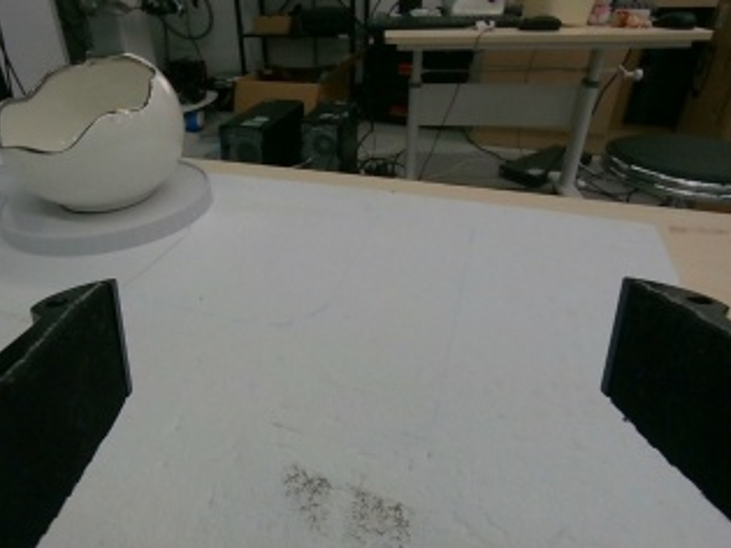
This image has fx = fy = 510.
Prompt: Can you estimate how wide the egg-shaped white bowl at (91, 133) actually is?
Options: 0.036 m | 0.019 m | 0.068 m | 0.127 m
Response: 0.127 m

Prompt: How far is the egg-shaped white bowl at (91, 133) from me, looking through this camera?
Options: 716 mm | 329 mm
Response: 329 mm

